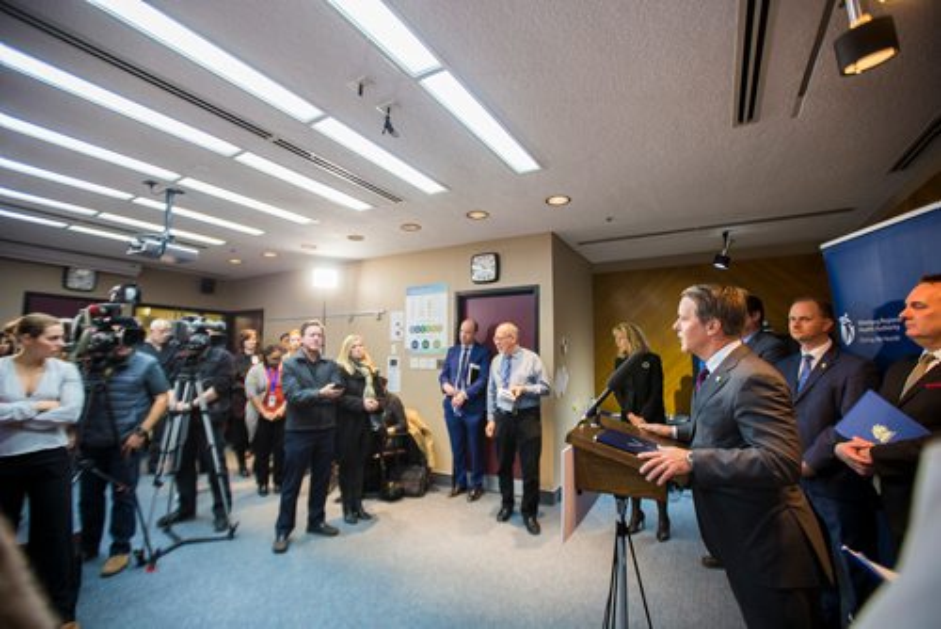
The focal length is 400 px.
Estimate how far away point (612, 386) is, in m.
1.459
